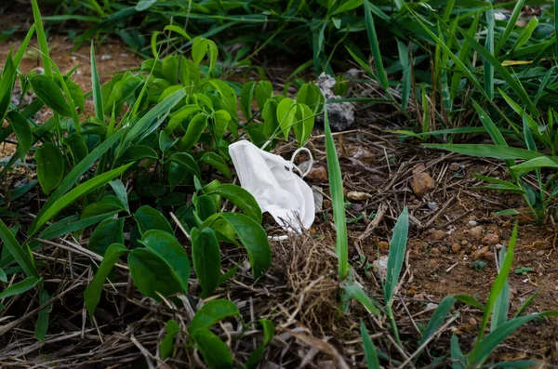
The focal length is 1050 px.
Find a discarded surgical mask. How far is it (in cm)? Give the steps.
Position in the image: (274, 185)
Endpoints: (235, 142), (311, 225)
Size in the image = √((311 − 235)² + (225 − 142)²) = 113 px
Physical size ≈ 13.8 cm
Distance = focal length × physical size ÷ size in the image = 1050 × 13.8 ÷ 113 = 128.2 cm
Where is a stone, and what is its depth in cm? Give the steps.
Position in the image: (335, 109)
Endpoints: (322, 72), (346, 129)
Size in the image = √((346 − 322)² + (129 − 72)²) = 62 px
Physical size ≈ 8.8 cm
Distance = focal length × physical size ÷ size in the image = 1050 × 8.8 ÷ 62 = 149.0 cm
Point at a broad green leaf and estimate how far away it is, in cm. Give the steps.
Position in the image: (75, 176)
Endpoints: (30, 235), (120, 130)
Size in the image = √((120 − 30)² + (235 − 130)²) = 138 px
Physical size ≈ 15.5 cm
Distance = focal length × physical size ÷ size in the image = 1050 × 15.5 ÷ 138 = 117.9 cm
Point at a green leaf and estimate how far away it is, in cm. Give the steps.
Position in the image: (337, 200)
Endpoints: (325, 105), (344, 278)
Size in the image = √((344 − 325)² + (278 − 105)²) = 174 px
Physical size ≈ 18.1 cm
Distance = focal length × physical size ÷ size in the image = 1050 × 18.1 ÷ 174 = 109.2 cm
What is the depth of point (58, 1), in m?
1.954
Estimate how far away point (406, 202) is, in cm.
133.1
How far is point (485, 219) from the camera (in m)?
1.285
